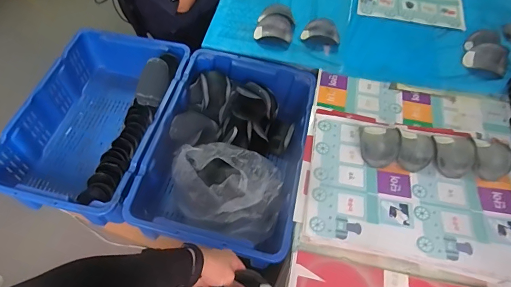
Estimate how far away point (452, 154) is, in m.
0.982
